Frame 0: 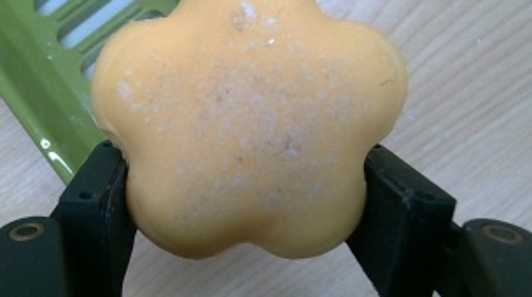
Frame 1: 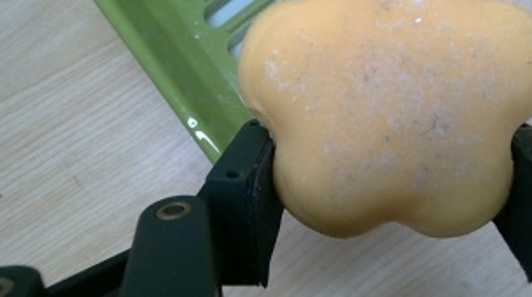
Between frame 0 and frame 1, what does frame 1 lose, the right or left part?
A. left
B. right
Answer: B.
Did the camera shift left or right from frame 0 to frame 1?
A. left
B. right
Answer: A.
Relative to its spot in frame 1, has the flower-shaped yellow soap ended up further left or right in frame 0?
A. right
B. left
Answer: B.
